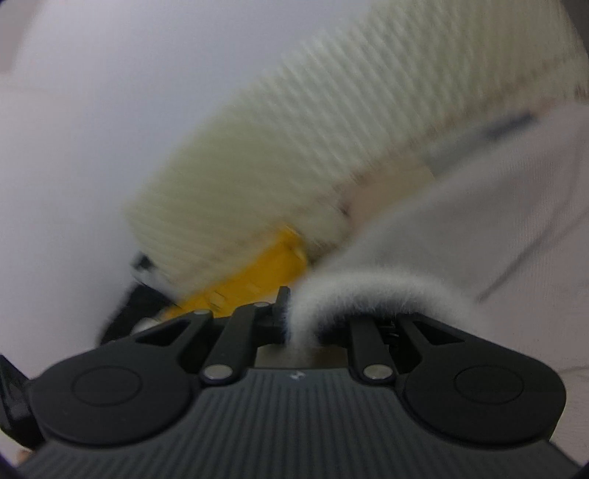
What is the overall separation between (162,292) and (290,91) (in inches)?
36.99

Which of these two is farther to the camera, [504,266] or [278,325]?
[504,266]

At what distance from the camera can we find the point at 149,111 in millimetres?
790

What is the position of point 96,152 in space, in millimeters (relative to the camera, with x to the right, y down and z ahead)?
(-875, -329, 885)

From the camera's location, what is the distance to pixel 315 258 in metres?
0.718

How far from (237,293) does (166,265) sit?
17.89 inches

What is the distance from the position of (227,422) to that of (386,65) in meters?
0.732

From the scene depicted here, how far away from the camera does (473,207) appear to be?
33.7cm

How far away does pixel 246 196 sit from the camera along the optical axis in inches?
30.17

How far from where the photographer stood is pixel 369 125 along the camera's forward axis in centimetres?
63.5

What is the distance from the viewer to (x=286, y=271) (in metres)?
0.614

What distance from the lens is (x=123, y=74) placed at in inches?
29.02

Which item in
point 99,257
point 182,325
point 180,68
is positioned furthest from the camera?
point 99,257

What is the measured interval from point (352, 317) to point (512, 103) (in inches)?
31.21

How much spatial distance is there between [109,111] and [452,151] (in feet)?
3.897

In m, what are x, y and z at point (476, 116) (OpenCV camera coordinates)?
(0.463, -0.295, 0.556)

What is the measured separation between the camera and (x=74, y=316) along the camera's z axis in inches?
38.05

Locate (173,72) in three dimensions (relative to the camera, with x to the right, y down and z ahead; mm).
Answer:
(-425, -525, 723)

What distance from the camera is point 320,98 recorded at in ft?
2.073

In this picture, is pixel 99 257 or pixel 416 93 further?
pixel 99 257

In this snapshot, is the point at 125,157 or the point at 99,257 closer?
the point at 125,157

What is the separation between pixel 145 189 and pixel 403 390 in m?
0.984

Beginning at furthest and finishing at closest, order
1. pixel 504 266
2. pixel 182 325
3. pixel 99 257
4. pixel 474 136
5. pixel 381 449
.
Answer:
pixel 99 257 → pixel 474 136 → pixel 504 266 → pixel 182 325 → pixel 381 449
